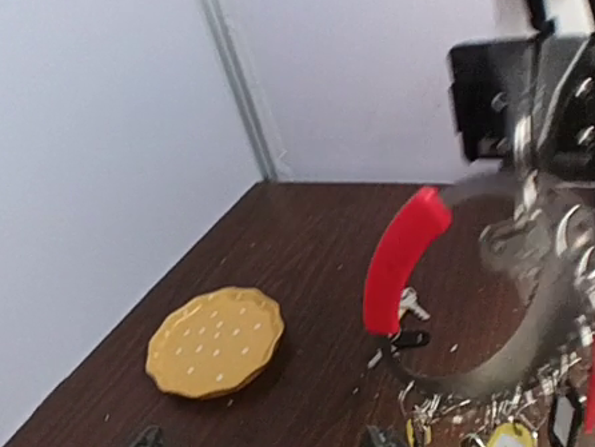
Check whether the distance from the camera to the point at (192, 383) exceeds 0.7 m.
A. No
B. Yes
A
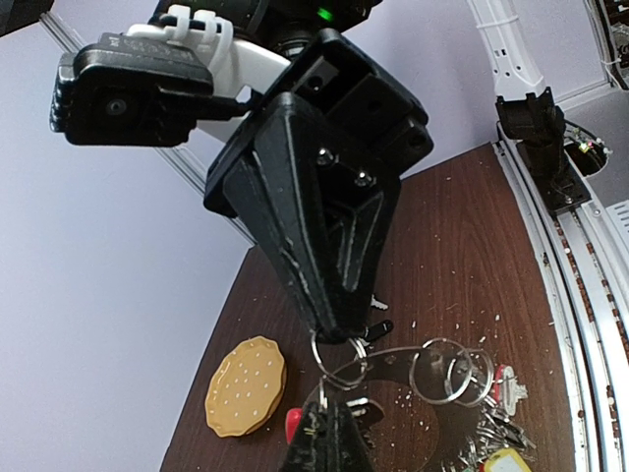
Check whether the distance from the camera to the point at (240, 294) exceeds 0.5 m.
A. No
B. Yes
B
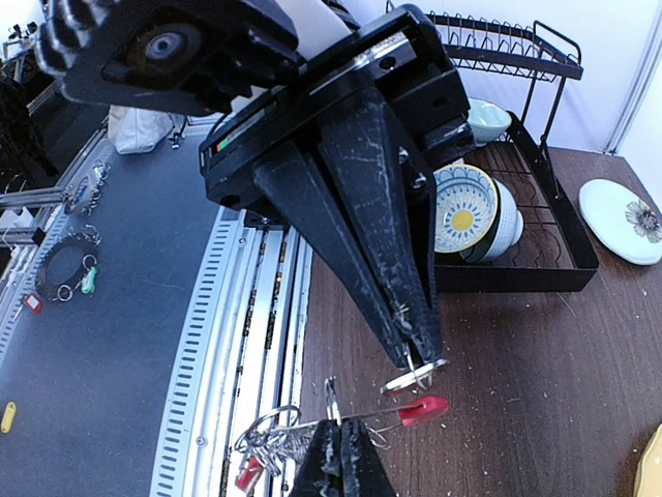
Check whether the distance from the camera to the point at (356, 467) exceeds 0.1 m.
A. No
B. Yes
A
